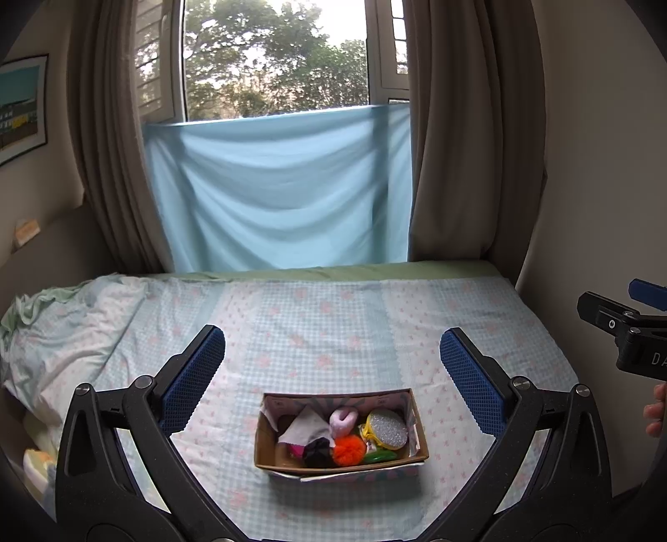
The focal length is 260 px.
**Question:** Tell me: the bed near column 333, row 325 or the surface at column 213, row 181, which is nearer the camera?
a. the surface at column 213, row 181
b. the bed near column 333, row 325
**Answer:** b.

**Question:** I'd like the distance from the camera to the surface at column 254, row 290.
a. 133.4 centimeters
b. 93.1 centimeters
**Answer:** b.

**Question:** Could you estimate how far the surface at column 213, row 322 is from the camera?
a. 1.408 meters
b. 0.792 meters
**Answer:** b.

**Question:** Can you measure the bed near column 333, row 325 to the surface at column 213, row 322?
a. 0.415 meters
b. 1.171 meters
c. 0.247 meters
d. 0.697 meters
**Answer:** a.

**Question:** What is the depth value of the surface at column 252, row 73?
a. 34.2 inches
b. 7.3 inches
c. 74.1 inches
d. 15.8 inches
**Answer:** a.

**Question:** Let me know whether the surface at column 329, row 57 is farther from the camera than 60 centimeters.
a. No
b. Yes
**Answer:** b.

